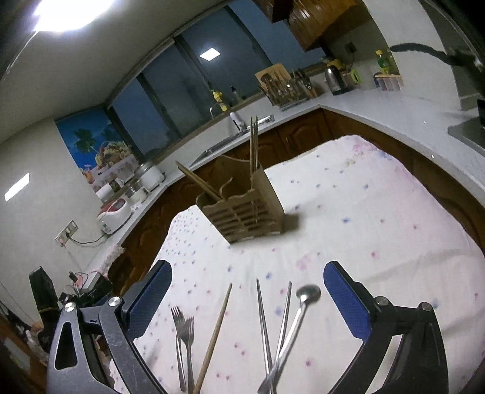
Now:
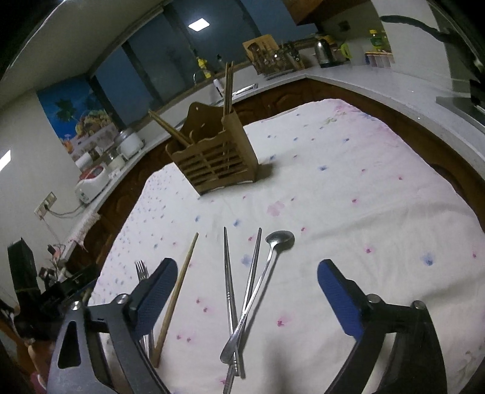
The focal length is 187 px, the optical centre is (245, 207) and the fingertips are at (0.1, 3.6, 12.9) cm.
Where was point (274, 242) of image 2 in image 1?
[303, 296]
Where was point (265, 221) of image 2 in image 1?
[294, 274]
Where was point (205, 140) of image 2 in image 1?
[235, 197]
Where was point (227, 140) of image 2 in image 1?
[256, 198]
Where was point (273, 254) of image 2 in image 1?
[302, 306]
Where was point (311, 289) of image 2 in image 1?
[334, 337]
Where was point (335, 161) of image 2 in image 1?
[356, 211]
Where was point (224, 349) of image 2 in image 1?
[261, 385]
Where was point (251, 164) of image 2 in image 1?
[279, 216]
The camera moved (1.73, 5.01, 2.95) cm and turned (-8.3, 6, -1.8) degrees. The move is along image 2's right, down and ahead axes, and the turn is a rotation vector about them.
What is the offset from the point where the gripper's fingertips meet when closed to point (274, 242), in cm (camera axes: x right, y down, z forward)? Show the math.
Same point in image 1: (303, 296)
Lens distortion: too large to triangulate
Depth ≈ 23.7 cm
Right of the camera = (x − centre x) × depth ÷ focal length = (274 − 245) × 23.7 ÷ 187 = 3.7 cm
Down from the camera = (y − centre y) × depth ÷ focal length = (242 − 207) × 23.7 ÷ 187 = 4.4 cm
From the fingertips = (right, down, depth) − fingertips = (3.7, 4.4, 23.7) − (0.1, 3.6, 12.9) = (3.6, 0.8, 10.8) cm
Between the fingers? no
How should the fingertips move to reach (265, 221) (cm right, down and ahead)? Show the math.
Same point in image 1: (294, 274)
Lens distortion: too large to triangulate
Depth ≈ 27.5 cm
Right of the camera = (x − centre x) × depth ÷ focal length = (265 − 245) × 27.5 ÷ 187 = 2.9 cm
Down from the camera = (y − centre y) × depth ÷ focal length = (221 − 207) × 27.5 ÷ 187 = 2.1 cm
From the fingertips = (right, down, depth) − fingertips = (2.9, 2.1, 27.5) − (0.1, 3.6, 12.9) = (2.8, -1.5, 14.6) cm
Between the fingers? no
